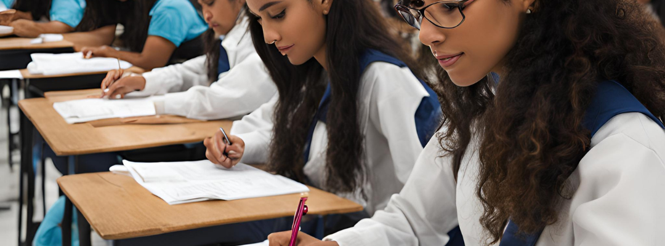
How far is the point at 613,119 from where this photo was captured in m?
0.86

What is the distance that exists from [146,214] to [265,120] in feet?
2.80

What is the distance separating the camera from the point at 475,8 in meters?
0.93

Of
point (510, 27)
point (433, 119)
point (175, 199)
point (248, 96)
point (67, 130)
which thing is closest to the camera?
point (510, 27)

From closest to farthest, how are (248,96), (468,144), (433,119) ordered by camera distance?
1. (468,144)
2. (433,119)
3. (248,96)

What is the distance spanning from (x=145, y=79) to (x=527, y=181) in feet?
6.76

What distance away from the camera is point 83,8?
6.58 feet

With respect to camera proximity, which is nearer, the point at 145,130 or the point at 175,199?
the point at 175,199

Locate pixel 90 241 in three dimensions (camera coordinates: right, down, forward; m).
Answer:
(-0.58, 0.28, 1.61)

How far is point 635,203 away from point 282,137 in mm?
1219

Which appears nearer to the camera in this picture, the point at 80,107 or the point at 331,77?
the point at 331,77

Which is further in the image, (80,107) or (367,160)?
(80,107)

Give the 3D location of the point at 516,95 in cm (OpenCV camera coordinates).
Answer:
(25, -4, 90)

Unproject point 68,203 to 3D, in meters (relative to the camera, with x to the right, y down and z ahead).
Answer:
(-0.70, 0.21, 1.77)

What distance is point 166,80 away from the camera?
9.26ft

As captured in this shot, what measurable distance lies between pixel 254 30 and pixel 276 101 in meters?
0.30

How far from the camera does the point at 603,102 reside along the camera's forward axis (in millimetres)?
873

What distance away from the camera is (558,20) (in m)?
0.90

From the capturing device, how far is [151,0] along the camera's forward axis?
2.67 m

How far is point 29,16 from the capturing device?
5.78 ft

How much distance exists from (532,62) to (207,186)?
927mm

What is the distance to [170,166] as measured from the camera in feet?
5.72

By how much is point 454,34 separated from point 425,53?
1050mm
